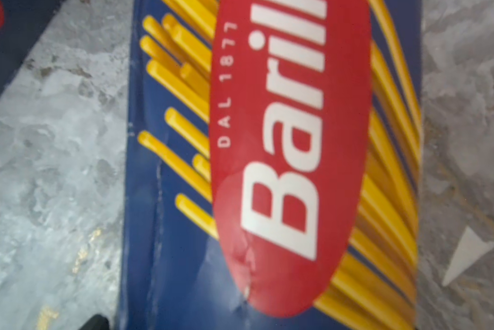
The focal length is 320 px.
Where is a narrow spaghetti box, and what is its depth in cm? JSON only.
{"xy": [266, 324], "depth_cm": 6.1}
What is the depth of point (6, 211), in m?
0.106
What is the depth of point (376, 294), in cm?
6.4
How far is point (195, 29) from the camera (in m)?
0.070
